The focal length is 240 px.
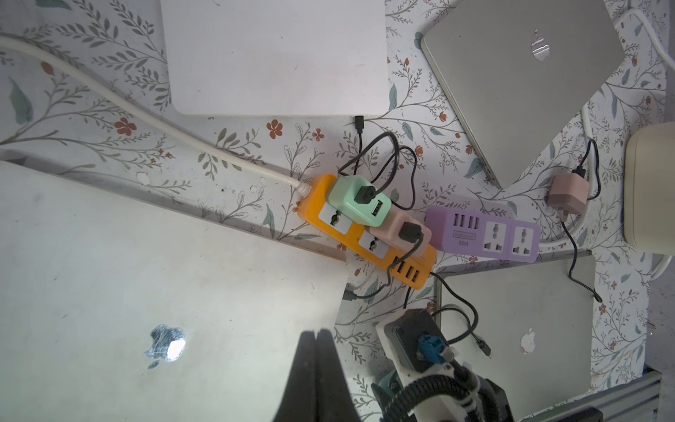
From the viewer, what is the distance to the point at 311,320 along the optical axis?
236 millimetres

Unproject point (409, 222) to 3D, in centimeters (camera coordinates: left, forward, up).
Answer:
(-7.2, 19.3, -1.0)

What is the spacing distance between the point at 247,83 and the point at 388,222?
166 millimetres

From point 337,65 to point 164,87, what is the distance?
15.5cm

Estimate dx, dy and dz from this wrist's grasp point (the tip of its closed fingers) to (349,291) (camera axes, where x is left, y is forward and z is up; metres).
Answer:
(-0.029, 0.158, -0.032)

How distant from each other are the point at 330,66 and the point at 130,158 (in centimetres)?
19.2

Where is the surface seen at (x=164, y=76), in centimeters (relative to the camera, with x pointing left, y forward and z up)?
(13.4, 20.1, 10.6)

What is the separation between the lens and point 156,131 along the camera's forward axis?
0.664 feet

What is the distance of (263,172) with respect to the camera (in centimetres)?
22.1

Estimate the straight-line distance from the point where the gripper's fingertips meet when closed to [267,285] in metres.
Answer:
0.138

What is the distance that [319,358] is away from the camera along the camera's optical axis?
7.8 cm

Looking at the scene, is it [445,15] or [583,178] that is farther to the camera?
[583,178]

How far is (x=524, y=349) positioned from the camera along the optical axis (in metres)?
0.332

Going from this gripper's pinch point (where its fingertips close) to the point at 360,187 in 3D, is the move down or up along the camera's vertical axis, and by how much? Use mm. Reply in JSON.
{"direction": "up", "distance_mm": 66}

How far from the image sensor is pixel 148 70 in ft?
0.649

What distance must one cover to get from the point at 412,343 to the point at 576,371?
41.2cm

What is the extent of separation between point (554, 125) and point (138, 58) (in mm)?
474

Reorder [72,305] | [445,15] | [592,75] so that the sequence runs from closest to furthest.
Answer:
[72,305] < [445,15] < [592,75]

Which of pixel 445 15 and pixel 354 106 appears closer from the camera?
pixel 354 106

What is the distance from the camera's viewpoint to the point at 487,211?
1.018ft

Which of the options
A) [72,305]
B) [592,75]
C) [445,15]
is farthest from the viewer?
[592,75]

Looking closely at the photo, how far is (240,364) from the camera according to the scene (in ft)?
0.720

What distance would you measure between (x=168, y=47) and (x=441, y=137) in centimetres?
28.5

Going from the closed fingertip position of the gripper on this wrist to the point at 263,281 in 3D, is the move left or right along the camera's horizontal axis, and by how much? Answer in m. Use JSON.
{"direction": "left", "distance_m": 0.055}

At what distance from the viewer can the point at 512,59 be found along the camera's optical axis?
0.939 ft

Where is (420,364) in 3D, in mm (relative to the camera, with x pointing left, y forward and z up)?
(-72, 171, -106)
